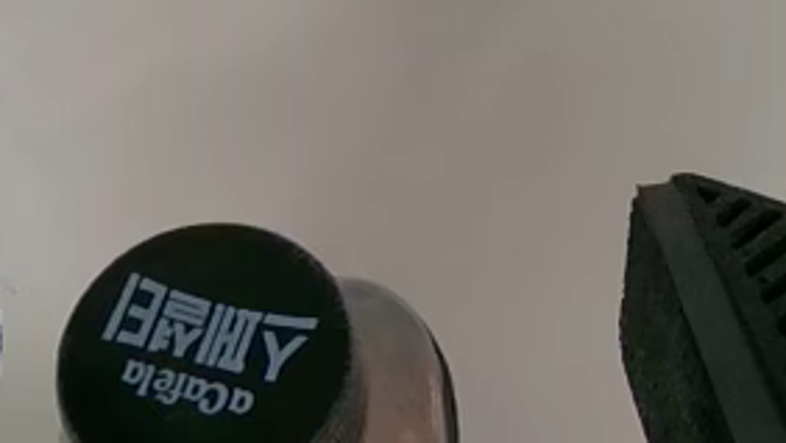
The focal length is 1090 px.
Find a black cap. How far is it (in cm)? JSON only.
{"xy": [210, 388], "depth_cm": 13.6}
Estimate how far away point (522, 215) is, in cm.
33.7
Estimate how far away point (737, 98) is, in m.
0.358
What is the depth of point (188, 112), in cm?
36.1
